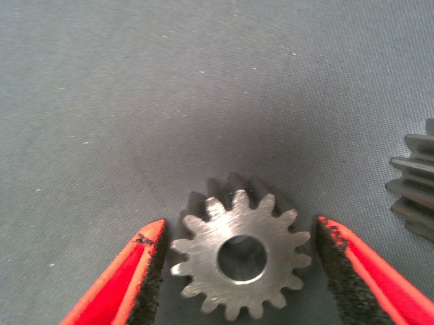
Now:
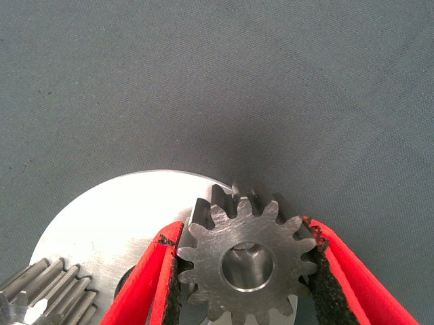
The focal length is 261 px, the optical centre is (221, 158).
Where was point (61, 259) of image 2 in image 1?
out of view
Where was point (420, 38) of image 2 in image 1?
out of view
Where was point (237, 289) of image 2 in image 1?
moved
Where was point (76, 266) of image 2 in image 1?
out of view
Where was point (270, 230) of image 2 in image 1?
moved
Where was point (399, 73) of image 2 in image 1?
out of view
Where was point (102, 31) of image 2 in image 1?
out of view
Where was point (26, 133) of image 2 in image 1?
out of view
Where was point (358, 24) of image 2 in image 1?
out of view
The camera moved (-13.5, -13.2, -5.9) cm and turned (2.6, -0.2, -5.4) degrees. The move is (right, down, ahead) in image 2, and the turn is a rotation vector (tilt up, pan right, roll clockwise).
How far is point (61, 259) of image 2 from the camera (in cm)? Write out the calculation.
Match in image 1: out of view, so can't triangulate
Depth by eye ≈ 12.1 cm
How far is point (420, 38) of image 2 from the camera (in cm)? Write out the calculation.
Match in image 1: out of view, so can't triangulate
Depth by eye ≈ 12.5 cm
